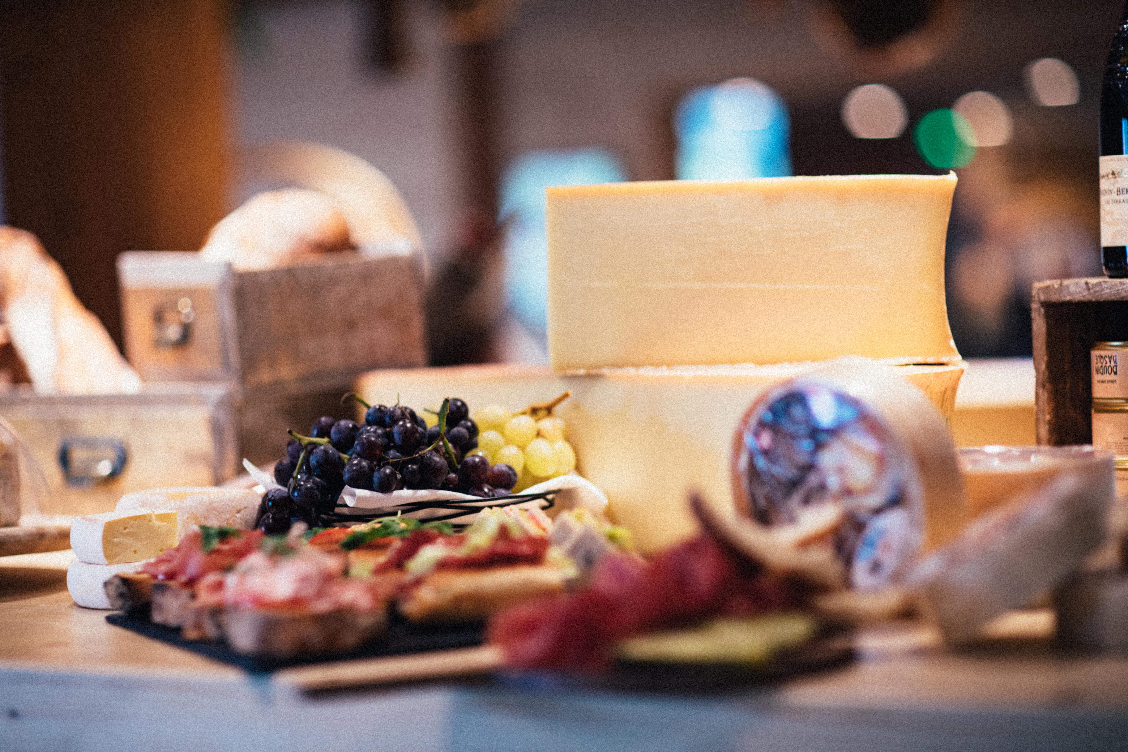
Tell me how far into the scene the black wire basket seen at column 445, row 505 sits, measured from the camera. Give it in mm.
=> Approximately 1104 millimeters
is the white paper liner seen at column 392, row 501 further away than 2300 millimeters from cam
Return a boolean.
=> False
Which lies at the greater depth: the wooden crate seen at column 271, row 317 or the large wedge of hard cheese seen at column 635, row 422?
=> The wooden crate
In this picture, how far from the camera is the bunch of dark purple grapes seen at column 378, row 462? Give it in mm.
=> Approximately 1109 millimeters
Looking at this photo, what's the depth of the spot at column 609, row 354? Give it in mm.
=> Approximately 1192 millimeters
